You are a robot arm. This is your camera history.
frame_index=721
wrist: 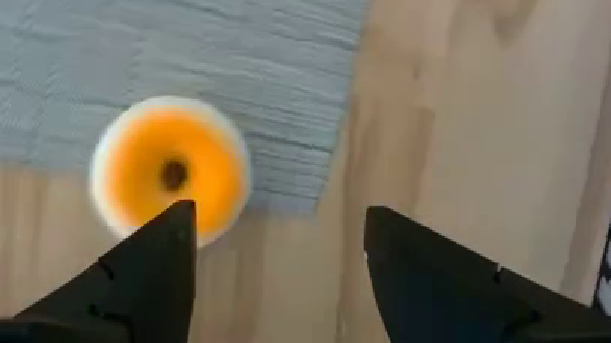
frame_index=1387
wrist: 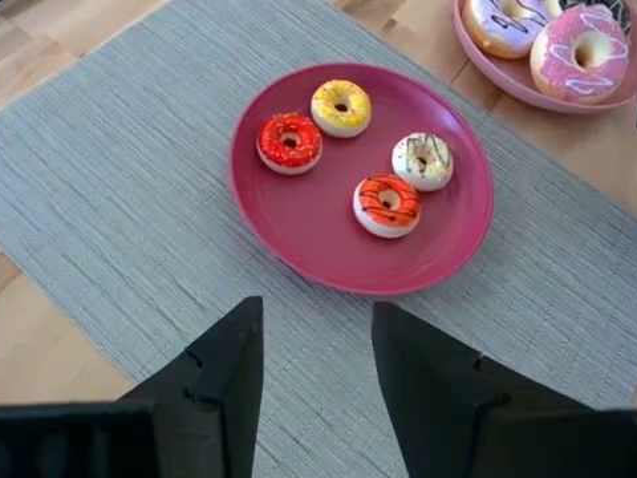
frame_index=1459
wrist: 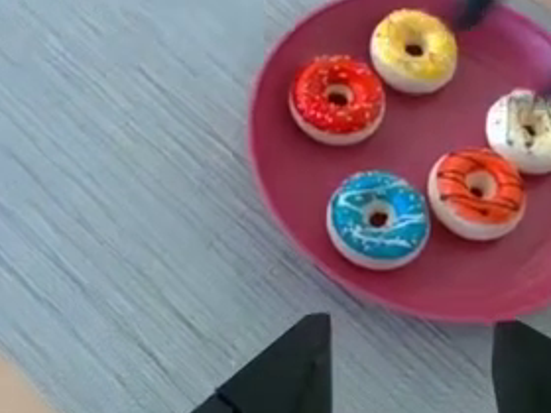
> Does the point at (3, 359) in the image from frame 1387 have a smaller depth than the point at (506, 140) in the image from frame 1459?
Yep.
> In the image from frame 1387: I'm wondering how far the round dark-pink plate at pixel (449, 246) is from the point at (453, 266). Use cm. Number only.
2.5
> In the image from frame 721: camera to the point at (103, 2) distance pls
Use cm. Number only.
15.0
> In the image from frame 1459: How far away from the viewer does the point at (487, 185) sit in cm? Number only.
32.2
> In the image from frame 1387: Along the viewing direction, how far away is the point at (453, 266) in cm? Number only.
31.1
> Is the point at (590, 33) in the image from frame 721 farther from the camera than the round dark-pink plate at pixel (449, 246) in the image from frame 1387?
Nope.
